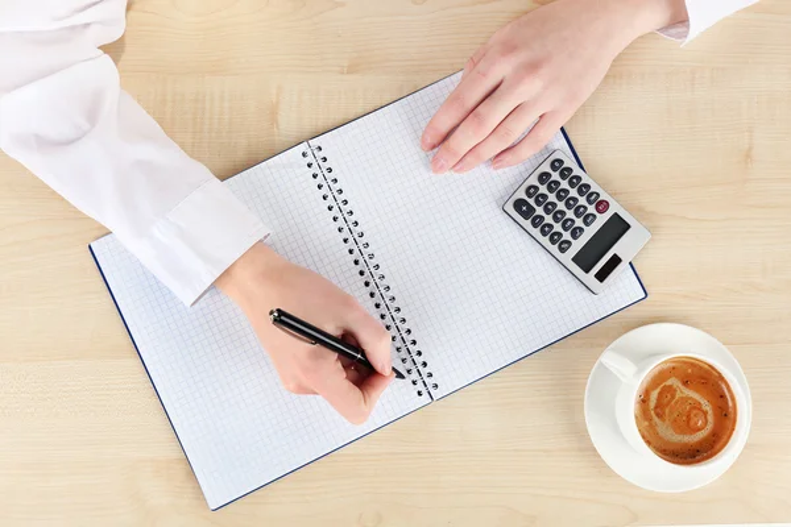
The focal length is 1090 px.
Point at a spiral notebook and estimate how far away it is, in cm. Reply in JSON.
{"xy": [384, 265], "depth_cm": 77.7}
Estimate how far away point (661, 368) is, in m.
0.738
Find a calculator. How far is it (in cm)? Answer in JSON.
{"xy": [576, 221], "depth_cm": 77.7}
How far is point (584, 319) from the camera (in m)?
0.775
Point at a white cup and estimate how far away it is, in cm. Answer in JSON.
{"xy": [630, 394], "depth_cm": 72.5}
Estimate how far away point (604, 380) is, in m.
0.756
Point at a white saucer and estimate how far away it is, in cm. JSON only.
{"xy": [607, 407], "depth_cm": 75.6}
